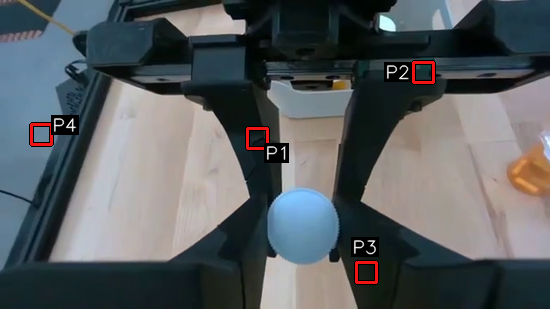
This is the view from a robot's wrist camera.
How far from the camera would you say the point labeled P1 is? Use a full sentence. Along the camera's viewing axis, the point labeled P1 is 11.1 cm out.
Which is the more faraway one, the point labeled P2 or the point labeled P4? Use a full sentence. Comparing how far the point labeled P2 and the point labeled P4 are from the camera, the farther is the point labeled P4.
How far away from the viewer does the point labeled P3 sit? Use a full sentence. The range from the camera to the point labeled P3 is 7.5 cm.
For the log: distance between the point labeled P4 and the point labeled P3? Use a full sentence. Measured in 3D, the distance from the point labeled P4 to the point labeled P3 is 214.2 cm.
